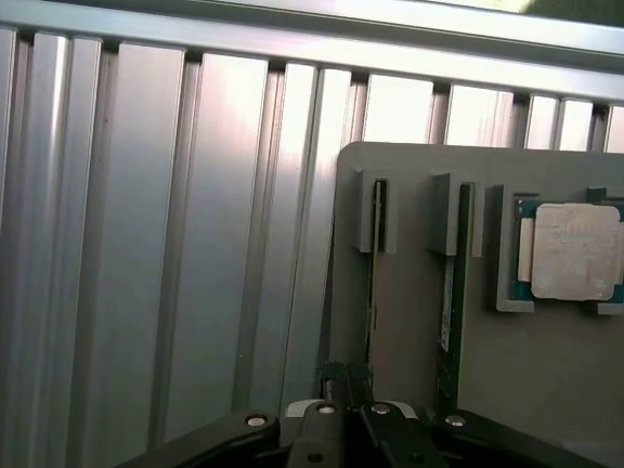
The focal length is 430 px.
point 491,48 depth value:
8.0 inches
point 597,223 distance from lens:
7.3 inches
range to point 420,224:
7.8 inches
